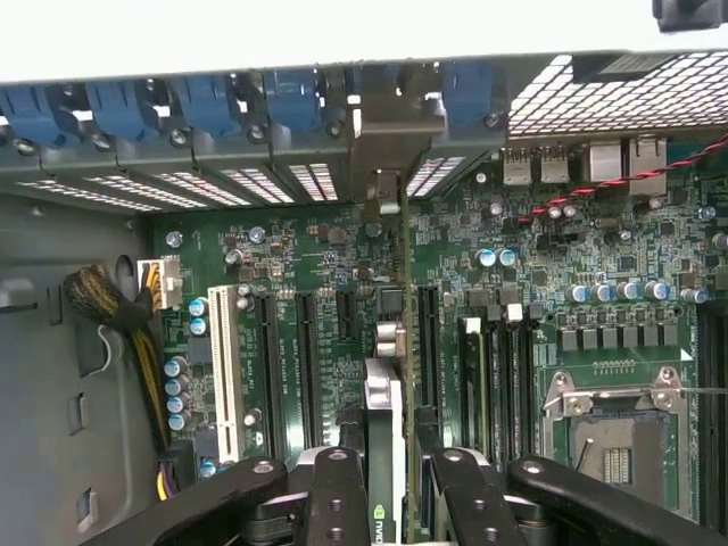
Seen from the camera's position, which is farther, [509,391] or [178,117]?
[509,391]

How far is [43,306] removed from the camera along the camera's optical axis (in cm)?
15.4

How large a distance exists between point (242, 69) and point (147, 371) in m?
0.179

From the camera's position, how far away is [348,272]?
22.6 cm

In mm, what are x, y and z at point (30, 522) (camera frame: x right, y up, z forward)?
(-107, -79, 143)

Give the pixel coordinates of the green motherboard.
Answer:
(307, 262)

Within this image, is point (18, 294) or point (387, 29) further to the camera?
point (18, 294)

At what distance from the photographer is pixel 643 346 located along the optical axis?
0.227 metres

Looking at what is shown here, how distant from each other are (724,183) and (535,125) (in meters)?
0.128

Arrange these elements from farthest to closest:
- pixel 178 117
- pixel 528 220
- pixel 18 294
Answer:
pixel 528 220 > pixel 18 294 > pixel 178 117

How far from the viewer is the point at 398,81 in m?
0.105

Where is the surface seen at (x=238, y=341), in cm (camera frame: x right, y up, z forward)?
(-6.2, -3.1, 22.3)

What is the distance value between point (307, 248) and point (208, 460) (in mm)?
118

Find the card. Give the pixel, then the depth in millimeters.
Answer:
(383,408), 129 millimeters

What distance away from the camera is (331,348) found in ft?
0.746

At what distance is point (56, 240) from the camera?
161mm

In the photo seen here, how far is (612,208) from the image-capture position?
225 millimetres

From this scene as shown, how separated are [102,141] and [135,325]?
0.267ft

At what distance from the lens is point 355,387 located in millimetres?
228
